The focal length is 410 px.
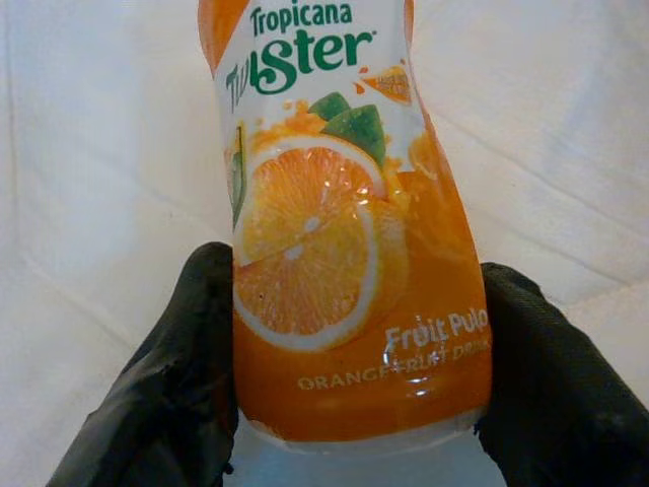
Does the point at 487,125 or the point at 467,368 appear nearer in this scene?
the point at 467,368

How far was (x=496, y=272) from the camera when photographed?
82mm

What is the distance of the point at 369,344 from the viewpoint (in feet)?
0.209

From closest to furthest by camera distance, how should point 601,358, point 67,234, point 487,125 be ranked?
point 601,358 < point 67,234 < point 487,125

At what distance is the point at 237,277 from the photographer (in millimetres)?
71

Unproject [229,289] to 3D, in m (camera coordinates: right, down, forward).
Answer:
(-0.018, 0.009, 0.077)

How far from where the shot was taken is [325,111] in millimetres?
74

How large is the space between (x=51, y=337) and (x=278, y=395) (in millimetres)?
78

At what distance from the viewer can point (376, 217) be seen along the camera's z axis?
0.068 m

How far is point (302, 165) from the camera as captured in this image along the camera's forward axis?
72 mm

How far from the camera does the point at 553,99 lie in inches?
5.89

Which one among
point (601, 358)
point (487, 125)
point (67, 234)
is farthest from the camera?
point (487, 125)

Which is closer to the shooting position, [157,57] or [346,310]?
[346,310]

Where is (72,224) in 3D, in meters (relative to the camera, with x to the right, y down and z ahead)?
(-0.073, -0.004, 0.119)

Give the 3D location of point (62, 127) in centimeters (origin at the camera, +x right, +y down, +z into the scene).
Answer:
(-8.3, -3.5, 12.9)

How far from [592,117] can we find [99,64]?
0.173 m

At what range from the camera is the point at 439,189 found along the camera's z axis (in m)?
0.073

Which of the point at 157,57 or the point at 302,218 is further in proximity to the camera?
the point at 157,57

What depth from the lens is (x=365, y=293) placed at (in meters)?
0.065

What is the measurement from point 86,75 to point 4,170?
4.0cm

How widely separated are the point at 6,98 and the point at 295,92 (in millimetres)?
112

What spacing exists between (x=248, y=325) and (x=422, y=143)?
4.4 centimetres
